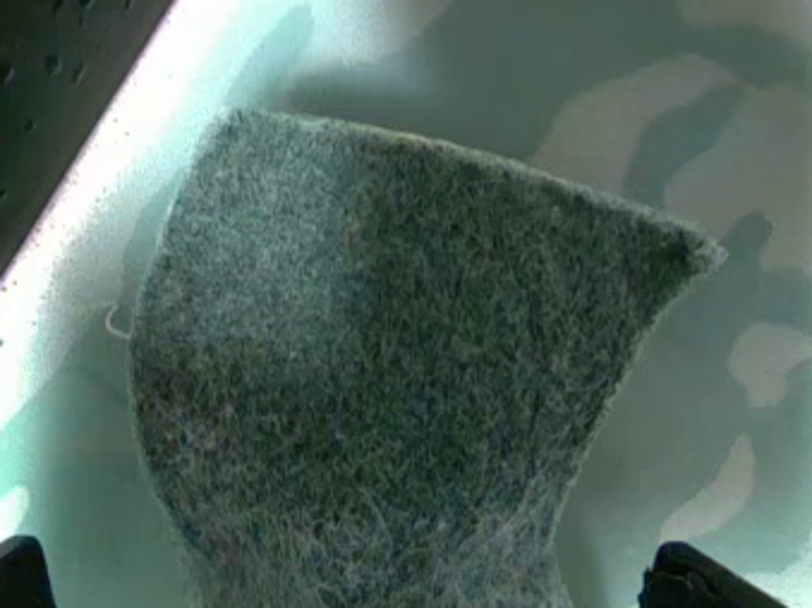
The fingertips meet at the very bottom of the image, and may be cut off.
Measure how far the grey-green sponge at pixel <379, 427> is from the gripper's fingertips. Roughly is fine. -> 2 cm
